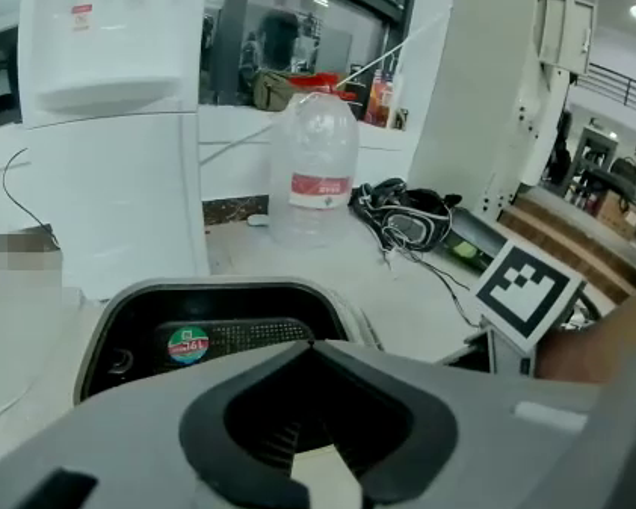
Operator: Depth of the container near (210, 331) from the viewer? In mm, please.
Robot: 291 mm
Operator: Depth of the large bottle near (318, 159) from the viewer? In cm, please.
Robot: 55.6 cm
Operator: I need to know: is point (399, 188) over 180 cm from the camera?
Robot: no
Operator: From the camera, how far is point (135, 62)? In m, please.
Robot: 0.213 m
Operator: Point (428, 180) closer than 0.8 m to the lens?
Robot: no
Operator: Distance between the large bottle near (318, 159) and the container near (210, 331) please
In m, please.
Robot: 0.466 m
